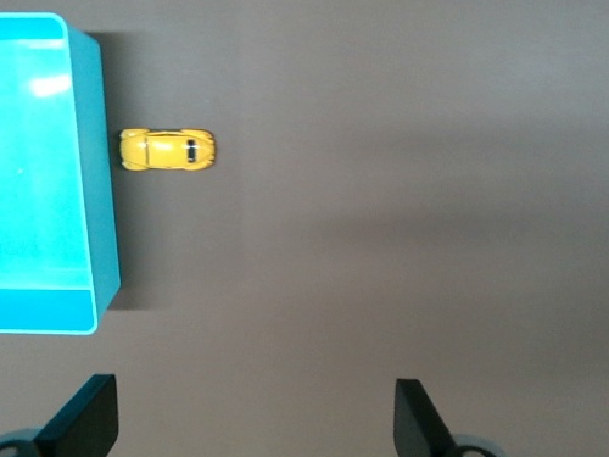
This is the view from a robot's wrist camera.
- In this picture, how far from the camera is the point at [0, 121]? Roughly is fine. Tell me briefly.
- I'd estimate 53 centimeters.
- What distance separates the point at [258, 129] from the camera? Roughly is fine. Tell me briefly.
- I'd say 54 centimeters.
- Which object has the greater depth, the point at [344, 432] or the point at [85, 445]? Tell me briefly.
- The point at [344, 432] is the more distant one.
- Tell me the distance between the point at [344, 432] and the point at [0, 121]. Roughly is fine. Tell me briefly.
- That's roughly 59 centimeters.
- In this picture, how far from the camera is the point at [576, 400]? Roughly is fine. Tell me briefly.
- 65 centimeters from the camera.
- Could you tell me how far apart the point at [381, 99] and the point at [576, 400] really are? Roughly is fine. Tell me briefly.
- Somewhere around 48 centimeters.
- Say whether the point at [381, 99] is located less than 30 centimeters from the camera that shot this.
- no
